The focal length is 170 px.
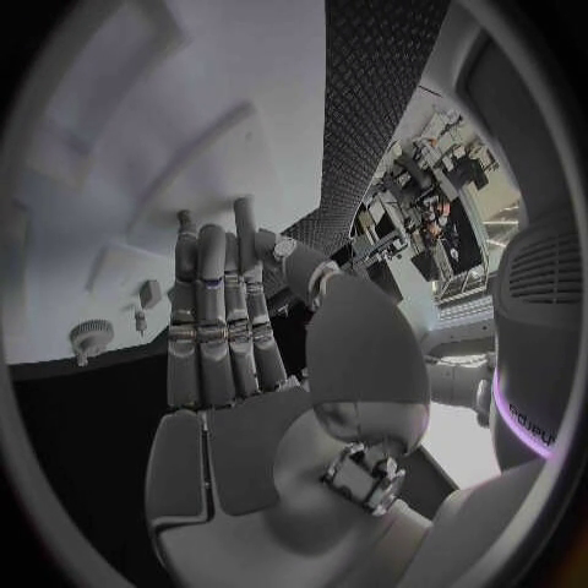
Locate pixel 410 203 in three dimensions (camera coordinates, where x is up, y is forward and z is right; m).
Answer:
(1.091, 1.991, 1.875)

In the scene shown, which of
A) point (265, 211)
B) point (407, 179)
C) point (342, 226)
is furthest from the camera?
point (407, 179)

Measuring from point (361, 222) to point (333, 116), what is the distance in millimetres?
1228

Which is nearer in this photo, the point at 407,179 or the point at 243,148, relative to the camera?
the point at 243,148

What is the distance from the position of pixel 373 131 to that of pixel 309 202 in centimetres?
10.5

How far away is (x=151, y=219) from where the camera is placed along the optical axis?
0.275 feet

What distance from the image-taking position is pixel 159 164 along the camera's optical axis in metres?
0.06

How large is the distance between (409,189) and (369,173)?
2316 mm

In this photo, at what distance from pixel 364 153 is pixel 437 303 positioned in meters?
3.61

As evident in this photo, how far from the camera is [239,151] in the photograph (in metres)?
0.09

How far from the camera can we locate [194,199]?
0.10 meters

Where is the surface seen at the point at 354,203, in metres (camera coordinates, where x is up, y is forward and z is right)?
(0.138, 0.288, 0.127)

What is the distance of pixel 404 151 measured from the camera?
1531 mm

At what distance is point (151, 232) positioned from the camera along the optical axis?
92 mm

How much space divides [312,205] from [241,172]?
5.03 inches

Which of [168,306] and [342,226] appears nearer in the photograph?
[168,306]

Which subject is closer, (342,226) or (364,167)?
(364,167)

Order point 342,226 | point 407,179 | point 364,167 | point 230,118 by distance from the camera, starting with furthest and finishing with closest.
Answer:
point 407,179 > point 342,226 > point 364,167 > point 230,118

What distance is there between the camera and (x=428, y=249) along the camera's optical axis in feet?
7.13

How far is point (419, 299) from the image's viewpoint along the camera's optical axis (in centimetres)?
254.7

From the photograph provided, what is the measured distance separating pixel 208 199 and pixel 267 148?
51 millimetres

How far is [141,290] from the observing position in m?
0.13

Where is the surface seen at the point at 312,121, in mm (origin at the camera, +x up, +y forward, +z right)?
(101, 96, 18)
